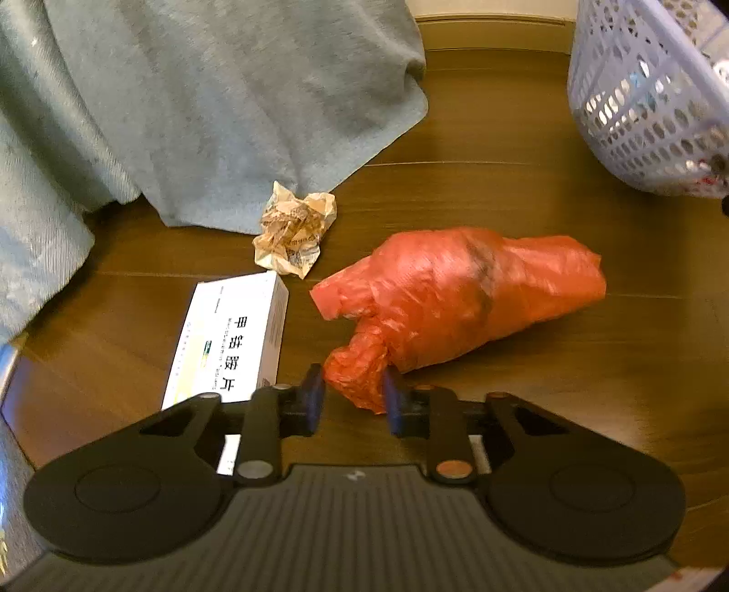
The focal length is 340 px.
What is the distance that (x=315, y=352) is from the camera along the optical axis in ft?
0.697

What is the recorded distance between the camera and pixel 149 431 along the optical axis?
0.072 metres

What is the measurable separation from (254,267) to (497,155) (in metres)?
0.243

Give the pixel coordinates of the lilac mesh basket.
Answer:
(638, 114)

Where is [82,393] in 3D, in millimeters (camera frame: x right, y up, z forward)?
(-268, -101, 242)

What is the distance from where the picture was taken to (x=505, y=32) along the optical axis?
45.6cm

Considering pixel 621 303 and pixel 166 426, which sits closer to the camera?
pixel 166 426

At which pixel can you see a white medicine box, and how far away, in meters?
(227, 337), 0.204 meters

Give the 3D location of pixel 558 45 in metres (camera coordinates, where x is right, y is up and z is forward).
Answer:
(0.378, 0.460, 0.434)

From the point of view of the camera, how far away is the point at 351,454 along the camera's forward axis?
6.65 inches

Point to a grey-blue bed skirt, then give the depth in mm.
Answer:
(205, 114), 242 mm

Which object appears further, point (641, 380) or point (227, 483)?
point (641, 380)

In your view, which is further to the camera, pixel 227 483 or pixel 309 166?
pixel 309 166

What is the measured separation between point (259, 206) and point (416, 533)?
0.965 feet

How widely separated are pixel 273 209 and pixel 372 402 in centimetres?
15.7

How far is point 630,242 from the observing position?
19.6 cm

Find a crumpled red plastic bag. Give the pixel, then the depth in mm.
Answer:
[455, 296], 143 mm

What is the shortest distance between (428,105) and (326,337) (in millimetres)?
324

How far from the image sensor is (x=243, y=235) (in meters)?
0.304

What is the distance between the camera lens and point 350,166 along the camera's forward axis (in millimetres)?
322

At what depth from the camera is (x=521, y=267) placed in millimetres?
143
